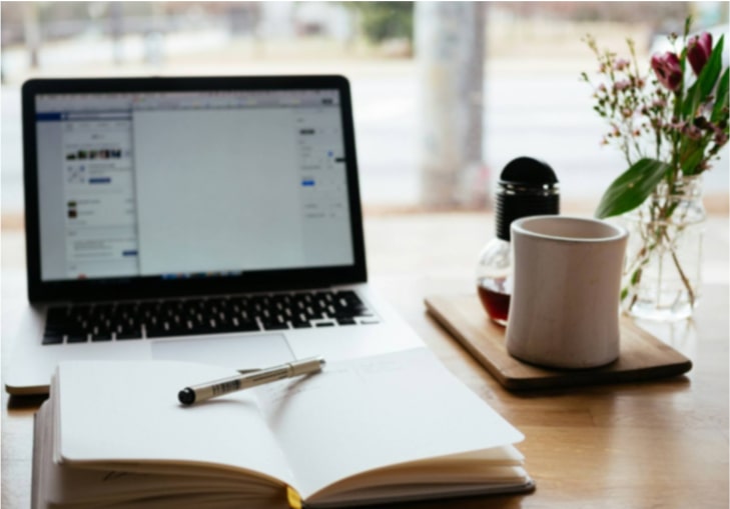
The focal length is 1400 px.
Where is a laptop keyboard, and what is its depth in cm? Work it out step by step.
Location: (202, 317)
Opposite edges: (46, 326), (368, 308)
Size in pixels = sqrt((368 - 46)^2 + (326 - 308)^2) = 323 px
Real size: about 27.5 cm
Depth = focal length * real size / size in pixels = 1400 * 27.5 / 323 = 119.2 cm
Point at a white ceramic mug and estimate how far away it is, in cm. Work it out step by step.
Location: (566, 290)
Opposite edges: (562, 366), (568, 216)
Size in pixels = sqrt((568 - 562)^2 + (366 - 216)^2) = 150 px
Real size: about 11.5 cm
Depth = focal length * real size / size in pixels = 1400 * 11.5 / 150 = 107.3 cm
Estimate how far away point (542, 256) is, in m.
1.060
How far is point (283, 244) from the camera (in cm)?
127.6
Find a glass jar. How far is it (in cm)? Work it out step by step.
Location: (665, 252)
Opposite edges: (653, 319), (680, 177)
Size in pixels = sqrt((680 - 653)^2 + (319 - 177)^2) = 145 px
Real size: about 12.6 cm
Depth = focal length * real size / size in pixels = 1400 * 12.6 / 145 = 121.7 cm
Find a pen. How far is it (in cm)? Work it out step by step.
Location: (248, 380)
Opposite edges: (177, 398), (323, 361)
Size in pixels = sqrt((323 - 177)^2 + (398 - 361)^2) = 151 px
Real size: about 10.6 cm
Depth = focal length * real size / size in pixels = 1400 * 10.6 / 151 = 98.3 cm
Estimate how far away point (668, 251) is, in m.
1.216
